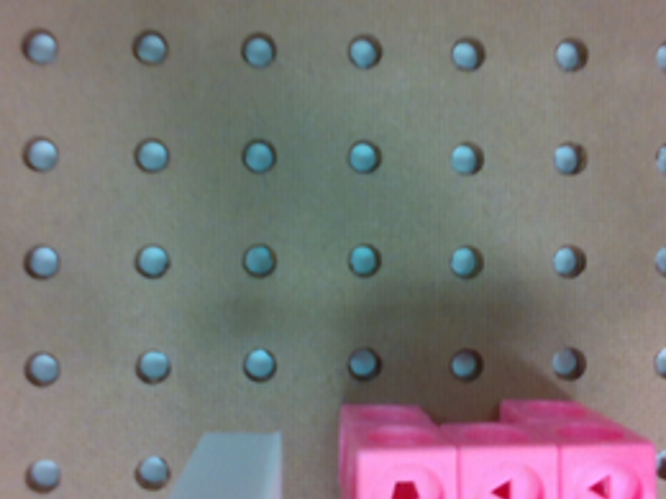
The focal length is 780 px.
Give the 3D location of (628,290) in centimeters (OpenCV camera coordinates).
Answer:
(6.9, 1.0, 18.5)

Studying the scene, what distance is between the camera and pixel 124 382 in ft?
0.575

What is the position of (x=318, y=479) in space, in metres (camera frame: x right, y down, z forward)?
(-0.003, 0.053, 0.179)

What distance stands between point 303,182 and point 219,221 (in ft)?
0.069

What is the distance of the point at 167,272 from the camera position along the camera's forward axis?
0.577 ft

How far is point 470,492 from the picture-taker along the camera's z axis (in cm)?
14.3

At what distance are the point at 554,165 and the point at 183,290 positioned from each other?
0.090m

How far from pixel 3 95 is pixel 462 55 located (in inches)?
4.08

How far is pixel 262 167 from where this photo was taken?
18.0cm

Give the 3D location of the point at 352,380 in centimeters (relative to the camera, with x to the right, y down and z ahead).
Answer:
(0.4, 3.0, 17.9)

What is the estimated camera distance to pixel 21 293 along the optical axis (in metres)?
0.174

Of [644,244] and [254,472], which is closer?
[254,472]

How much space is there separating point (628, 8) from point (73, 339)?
0.147 metres

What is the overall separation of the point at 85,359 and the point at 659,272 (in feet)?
0.436

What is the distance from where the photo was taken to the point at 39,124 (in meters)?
0.174

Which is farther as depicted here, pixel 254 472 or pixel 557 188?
pixel 557 188

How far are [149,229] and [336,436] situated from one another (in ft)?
0.208

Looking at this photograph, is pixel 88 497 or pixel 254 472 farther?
pixel 88 497

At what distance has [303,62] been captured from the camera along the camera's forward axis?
178 mm

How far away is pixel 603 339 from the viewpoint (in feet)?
0.604

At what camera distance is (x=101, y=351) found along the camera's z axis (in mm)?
175
